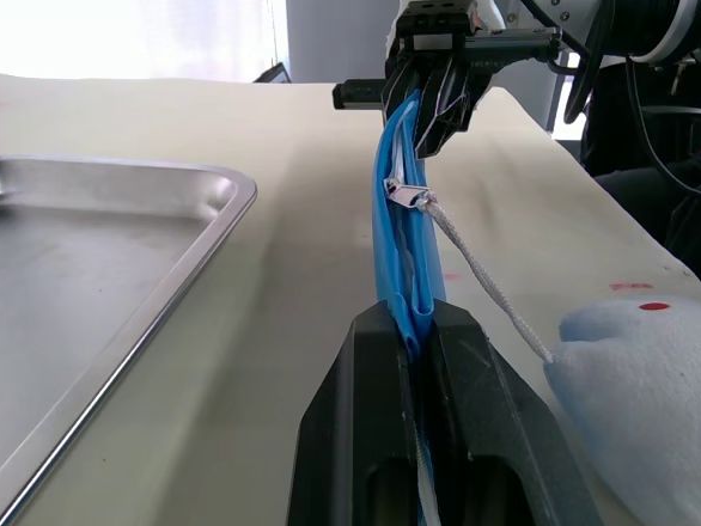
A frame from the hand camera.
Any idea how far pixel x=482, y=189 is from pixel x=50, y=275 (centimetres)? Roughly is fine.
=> Just about 28 centimetres.
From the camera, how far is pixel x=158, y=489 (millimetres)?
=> It's roughly 143 millimetres from the lens.
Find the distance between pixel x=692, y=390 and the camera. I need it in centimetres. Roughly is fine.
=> Somewhere near 11 centimetres.
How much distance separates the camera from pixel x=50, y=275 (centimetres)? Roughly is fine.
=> It's roughly 25 centimetres from the lens.
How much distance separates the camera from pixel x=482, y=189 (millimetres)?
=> Approximately 340 millimetres.
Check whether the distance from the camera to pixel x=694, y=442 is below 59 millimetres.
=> No.
